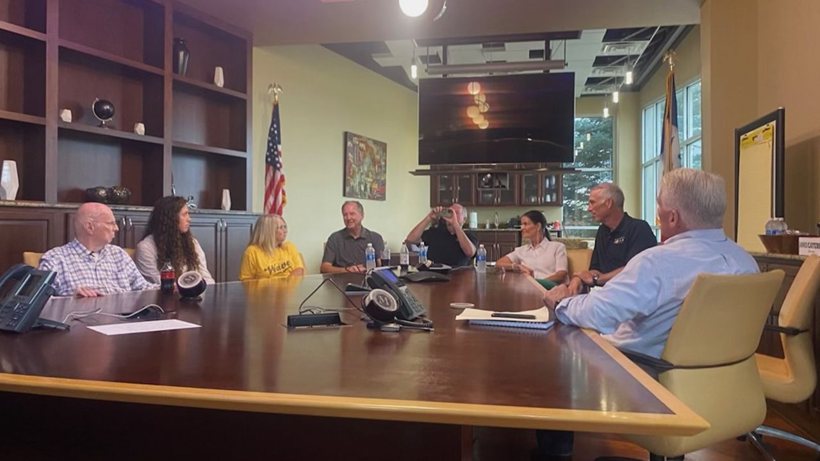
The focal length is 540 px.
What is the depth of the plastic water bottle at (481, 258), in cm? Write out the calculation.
Opposite edges: (480, 244), (480, 273)
Physical span ≈ 18.6 cm
Span in the image = 273 − 244 = 29 px
Distance from the camera = focal length × physical span ÷ span in the image = 540 × 18.6 ÷ 29 = 346.3 cm
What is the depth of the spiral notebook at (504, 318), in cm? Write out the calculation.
Opposite edges: (455, 318), (552, 318)
Physical span ≈ 27.6 cm
Span in the image = 552 − 455 = 97 px
Distance from the camera = focal length × physical span ÷ span in the image = 540 × 27.6 ÷ 97 = 153.6 cm
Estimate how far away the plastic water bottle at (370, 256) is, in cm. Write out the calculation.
Opposite edges: (370, 242), (370, 270)
Physical span ≈ 16.6 cm
Span in the image = 270 − 242 = 28 px
Distance from the camera = focal length × physical span ÷ span in the image = 540 × 16.6 ÷ 28 = 320.1 cm
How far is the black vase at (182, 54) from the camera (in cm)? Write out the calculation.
Opposite edges: (181, 38), (181, 75)
Physical span ≈ 31.6 cm
Span in the image = 75 − 38 = 37 px
Distance from the camera = focal length × physical span ÷ span in the image = 540 × 31.6 ÷ 37 = 461.2 cm
